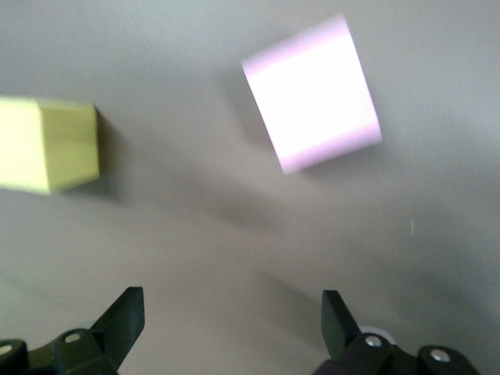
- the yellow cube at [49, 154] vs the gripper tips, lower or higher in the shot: higher
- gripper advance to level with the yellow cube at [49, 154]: 0.050m
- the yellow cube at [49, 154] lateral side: left
